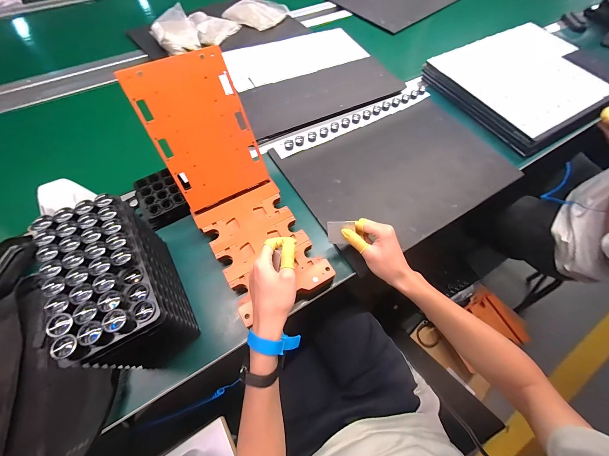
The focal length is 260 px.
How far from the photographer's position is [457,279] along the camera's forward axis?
0.992 meters

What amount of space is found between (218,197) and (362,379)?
1.523ft

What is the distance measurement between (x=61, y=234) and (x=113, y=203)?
0.065m

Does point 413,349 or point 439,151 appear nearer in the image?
point 439,151

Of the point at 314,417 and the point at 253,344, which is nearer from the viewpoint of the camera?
the point at 253,344

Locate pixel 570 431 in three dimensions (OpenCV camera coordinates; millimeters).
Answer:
(309, 237, 302)

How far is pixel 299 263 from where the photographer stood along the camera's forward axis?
17.91 inches

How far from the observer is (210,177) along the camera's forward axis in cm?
47.3

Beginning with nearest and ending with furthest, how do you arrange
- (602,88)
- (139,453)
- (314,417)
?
1. (314,417)
2. (602,88)
3. (139,453)

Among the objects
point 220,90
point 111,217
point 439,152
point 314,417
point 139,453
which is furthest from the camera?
point 139,453

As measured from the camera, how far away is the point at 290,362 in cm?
57.1

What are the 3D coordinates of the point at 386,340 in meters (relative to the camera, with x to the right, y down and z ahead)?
(0.178, 0.243, 0.562)

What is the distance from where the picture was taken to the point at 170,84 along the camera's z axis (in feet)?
1.336

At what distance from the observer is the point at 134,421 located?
93.0 centimetres

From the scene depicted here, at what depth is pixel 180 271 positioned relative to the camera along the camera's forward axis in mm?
477

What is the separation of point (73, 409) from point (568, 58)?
1425 mm

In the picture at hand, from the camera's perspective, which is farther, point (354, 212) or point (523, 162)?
point (523, 162)

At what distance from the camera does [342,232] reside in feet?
1.431

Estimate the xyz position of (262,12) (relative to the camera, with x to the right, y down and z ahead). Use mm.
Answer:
(-137, -703, 847)

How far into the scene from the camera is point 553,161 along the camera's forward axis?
85.3 centimetres

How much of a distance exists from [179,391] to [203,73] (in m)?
1.155

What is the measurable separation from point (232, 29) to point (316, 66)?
313 millimetres

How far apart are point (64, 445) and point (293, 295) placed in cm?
36.1
